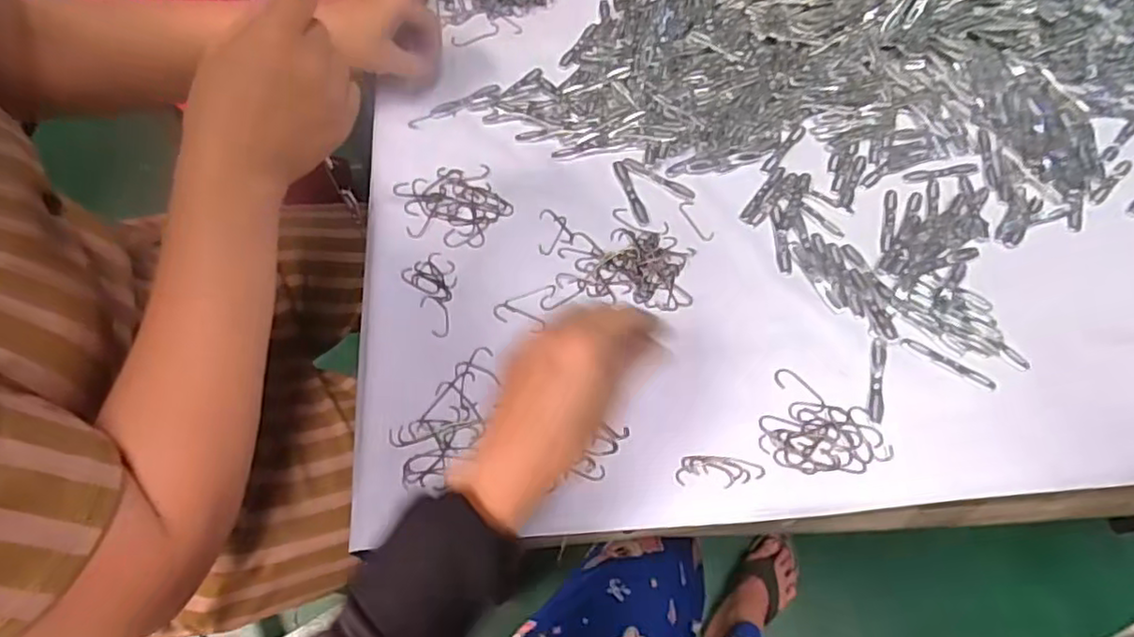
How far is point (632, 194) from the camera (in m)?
0.549
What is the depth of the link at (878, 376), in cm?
47.6
